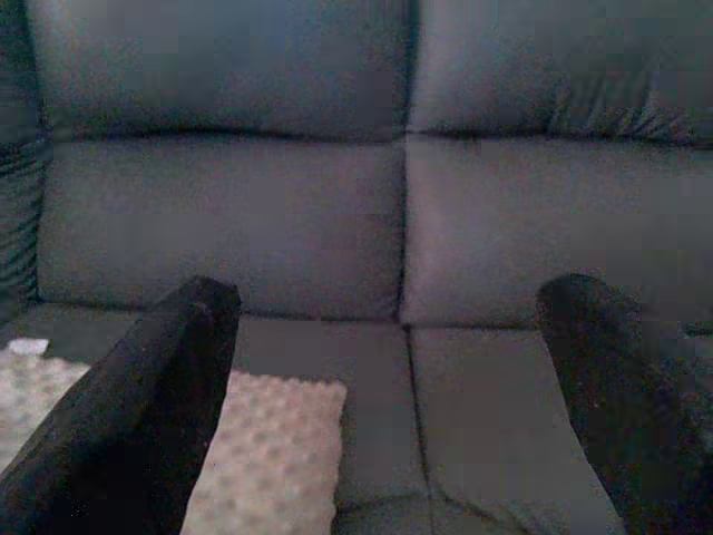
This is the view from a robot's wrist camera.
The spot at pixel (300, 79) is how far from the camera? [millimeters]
614 millimeters

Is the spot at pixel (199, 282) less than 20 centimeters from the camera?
yes

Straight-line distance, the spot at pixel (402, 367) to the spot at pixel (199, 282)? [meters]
0.496 meters

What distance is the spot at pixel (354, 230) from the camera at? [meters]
0.649 meters

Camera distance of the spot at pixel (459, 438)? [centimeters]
45.4 centimeters

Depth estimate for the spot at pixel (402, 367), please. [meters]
0.565 meters

